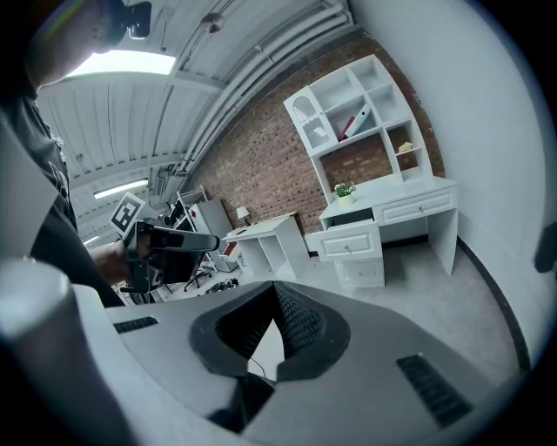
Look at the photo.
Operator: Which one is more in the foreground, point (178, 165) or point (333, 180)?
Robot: point (333, 180)
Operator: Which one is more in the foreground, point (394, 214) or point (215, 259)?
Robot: point (394, 214)
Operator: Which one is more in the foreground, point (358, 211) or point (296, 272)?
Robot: point (358, 211)
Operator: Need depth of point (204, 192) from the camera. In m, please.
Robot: 3.00m
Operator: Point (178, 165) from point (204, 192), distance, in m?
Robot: 0.92m
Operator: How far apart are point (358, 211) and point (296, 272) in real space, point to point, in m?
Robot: 1.00m
